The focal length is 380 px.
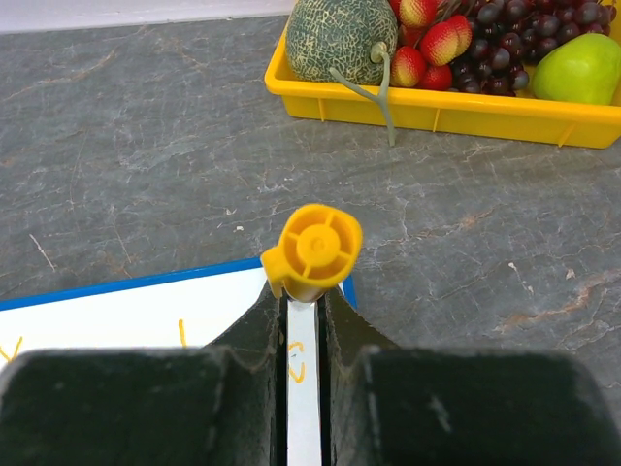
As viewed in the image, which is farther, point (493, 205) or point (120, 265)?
point (120, 265)

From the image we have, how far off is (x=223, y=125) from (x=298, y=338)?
33.2cm

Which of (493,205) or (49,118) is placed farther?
(49,118)

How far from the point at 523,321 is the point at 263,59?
445mm

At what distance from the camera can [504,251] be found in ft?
1.158

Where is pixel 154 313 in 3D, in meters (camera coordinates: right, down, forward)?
(-0.093, 0.048, 0.228)

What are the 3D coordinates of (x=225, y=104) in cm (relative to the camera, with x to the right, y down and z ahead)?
(-10.8, -16.8, 49.0)

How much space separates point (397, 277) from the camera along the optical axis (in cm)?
35.7

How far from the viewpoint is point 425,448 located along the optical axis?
31 millimetres

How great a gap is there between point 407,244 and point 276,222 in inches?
5.34

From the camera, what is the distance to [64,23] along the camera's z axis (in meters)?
0.628

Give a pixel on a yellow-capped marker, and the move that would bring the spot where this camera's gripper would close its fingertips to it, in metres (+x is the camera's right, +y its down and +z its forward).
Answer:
(312, 250), offset (0.003, -0.015, -0.080)

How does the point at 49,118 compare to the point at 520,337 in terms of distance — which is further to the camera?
the point at 49,118

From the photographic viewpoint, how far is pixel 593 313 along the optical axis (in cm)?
31.9

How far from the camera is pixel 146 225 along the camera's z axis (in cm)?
42.3

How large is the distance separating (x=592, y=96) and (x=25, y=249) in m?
0.623

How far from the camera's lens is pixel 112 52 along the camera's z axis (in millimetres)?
575

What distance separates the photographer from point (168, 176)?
45.0 centimetres
